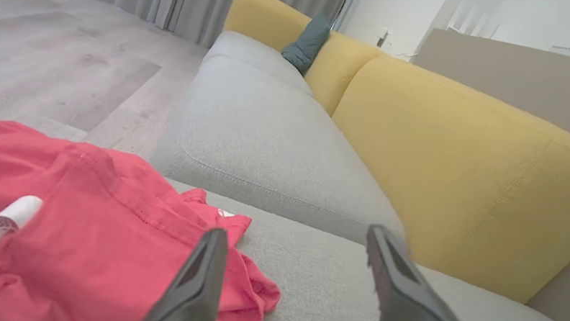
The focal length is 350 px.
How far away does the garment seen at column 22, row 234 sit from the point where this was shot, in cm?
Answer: 18 cm
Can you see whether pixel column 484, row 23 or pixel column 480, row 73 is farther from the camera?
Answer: Pixel column 484, row 23
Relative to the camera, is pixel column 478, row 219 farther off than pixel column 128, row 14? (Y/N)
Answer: N
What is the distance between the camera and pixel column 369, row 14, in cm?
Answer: 278 cm
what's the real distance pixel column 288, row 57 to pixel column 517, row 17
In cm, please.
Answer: 132 cm
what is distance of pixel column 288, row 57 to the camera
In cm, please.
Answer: 245 cm
